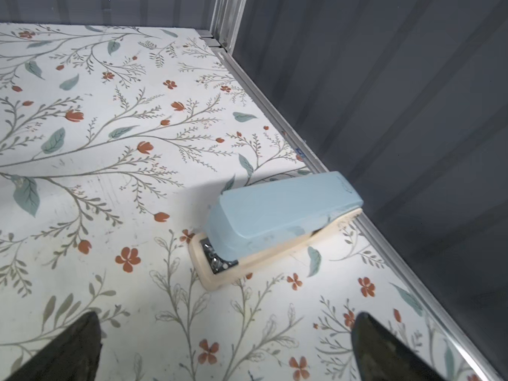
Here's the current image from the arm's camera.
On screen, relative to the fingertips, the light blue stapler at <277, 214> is higher.
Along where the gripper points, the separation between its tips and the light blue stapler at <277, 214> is 3.0 inches.
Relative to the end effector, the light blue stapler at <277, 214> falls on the right.
